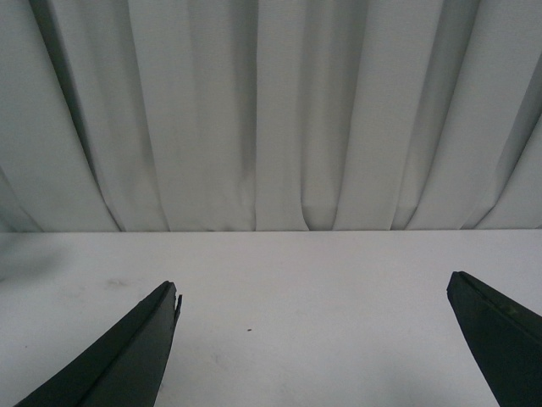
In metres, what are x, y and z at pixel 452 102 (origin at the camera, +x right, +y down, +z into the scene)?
(0.231, -0.134, 0.426)

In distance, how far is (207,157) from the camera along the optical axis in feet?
1.550

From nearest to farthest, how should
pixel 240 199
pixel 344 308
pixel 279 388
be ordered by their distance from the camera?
pixel 279 388
pixel 344 308
pixel 240 199

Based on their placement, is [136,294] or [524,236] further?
[524,236]

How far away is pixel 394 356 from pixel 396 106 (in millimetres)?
294

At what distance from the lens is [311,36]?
1.273ft

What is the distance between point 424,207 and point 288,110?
0.905 feet

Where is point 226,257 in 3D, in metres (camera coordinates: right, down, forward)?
(-0.069, 0.077, 0.522)

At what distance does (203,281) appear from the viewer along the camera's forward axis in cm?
47.7

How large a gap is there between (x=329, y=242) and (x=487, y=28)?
34.4 cm

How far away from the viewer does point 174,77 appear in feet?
1.313

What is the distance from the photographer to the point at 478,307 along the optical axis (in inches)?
3.44

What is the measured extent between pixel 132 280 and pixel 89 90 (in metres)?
0.258

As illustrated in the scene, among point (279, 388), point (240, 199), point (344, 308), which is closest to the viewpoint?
point (279, 388)

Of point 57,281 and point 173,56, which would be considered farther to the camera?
point 57,281

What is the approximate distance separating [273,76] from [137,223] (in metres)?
0.330

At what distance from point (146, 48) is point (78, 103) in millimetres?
130

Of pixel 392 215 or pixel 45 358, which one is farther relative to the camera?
pixel 392 215

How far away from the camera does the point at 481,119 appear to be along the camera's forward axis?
16.86 inches

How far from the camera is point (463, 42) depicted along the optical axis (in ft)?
1.302

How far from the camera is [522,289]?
1.524 feet

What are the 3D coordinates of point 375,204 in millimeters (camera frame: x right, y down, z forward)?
(162, -4, 524)

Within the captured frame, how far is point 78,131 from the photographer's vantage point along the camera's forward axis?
1.557 ft
